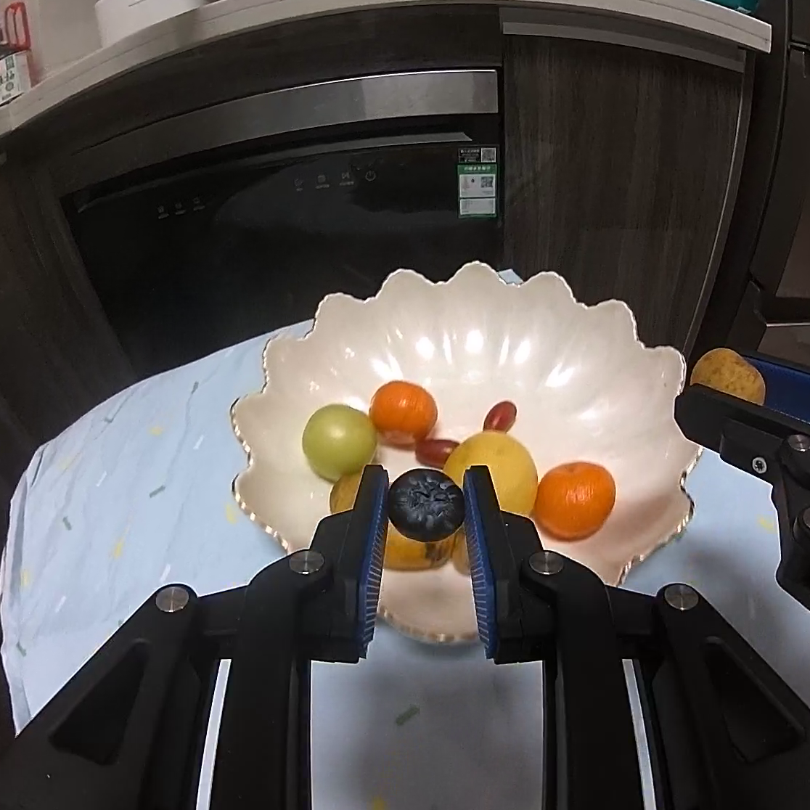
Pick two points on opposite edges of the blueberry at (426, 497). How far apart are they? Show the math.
True size: about 2.0 cm
Edges: (426, 468), (426, 542)
Apparent size = 542 - 468 = 74 px
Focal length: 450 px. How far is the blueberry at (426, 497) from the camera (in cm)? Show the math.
Distance = focal length * true size / apparent size = 450 * 2.0 / 74 = 12.2 cm
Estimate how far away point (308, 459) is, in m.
0.26
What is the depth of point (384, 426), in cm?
28.2
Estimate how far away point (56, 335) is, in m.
0.48
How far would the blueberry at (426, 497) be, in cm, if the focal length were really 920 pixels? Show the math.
Distance = focal length * true size / apparent size = 920 * 2.0 / 74 = 24.9 cm
